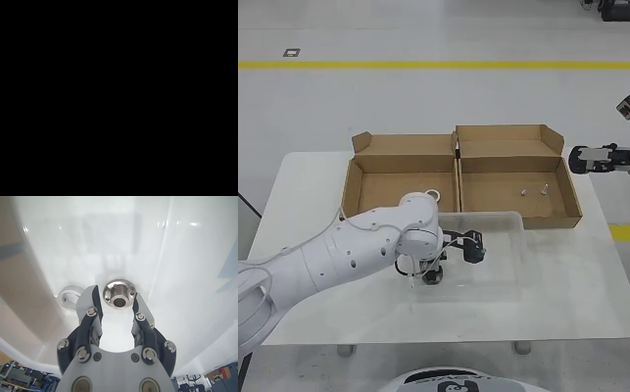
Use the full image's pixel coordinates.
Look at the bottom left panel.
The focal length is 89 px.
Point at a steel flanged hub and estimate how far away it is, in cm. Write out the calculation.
Position in the image: (119, 297)
Opposite edges: (114, 308), (123, 279)
Span in the image = sqrt((123 - 114)^2 + (308 - 279)^2) = 30 px
Physical span: about 4.6 cm
Depth = focal length * physical span / span in the image = 89 * 4.6 / 30 = 13.6 cm
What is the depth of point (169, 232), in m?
0.101
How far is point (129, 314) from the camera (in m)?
0.182
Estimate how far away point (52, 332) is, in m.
0.154
